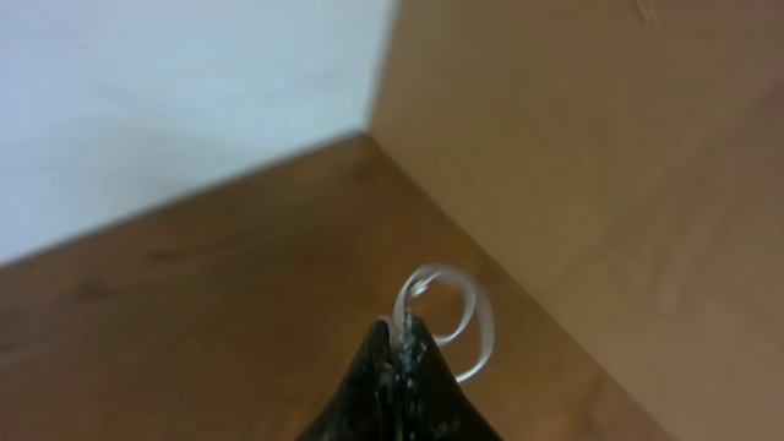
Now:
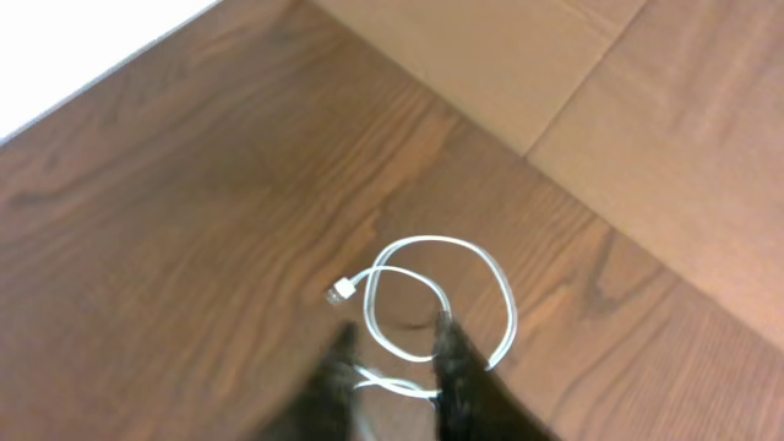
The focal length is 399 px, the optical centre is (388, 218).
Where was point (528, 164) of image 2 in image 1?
[539, 307]
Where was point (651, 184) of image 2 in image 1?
[633, 337]
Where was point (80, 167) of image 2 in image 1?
[204, 241]
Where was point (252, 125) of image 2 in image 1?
[336, 237]
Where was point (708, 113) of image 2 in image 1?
[671, 291]
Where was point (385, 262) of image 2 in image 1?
hidden
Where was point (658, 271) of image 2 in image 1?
[640, 414]
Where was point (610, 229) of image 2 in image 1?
[601, 371]
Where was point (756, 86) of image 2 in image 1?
[698, 279]
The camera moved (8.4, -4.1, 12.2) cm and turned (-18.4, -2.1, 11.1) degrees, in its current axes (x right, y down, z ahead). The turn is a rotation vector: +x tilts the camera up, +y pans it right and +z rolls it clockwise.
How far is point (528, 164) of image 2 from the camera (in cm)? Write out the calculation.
Same point in image 1: (539, 307)
Lens distortion: small
Without the rotation = (539, 307) rotated by (18.4, 2.1, -11.1) degrees = (557, 146)
Disparity in x = 557 - 528 = 29 px
Pixels from centre = 557 - 388 = 169 px
Depth = (focal length * move right - pixels from centre * move ahead) / disparity = (399 * 8.4 - 169 * 12.2) / 29 = (3351.6 - 2061.8) / 29 = 1289.8 / 29 = 44.5 cm
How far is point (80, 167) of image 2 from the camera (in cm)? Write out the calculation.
Same point in image 1: (204, 241)
Lens distortion: small
Without the rotation = (204, 241) rotated by (18.4, 2.1, -11.1) degrees = (213, 146)
Disparity in x = 213 - 80 = 133 px
Pixels from centre = 213 - 388 = -175 px
Depth = (focal length * move right - pixels from centre * move ahead) / disparity = (399 * 8.4 - (-175) * 12.2) / 133 = (3351.6 - (-2135)) / 133 = 5486.6 / 133 = 41.3 cm
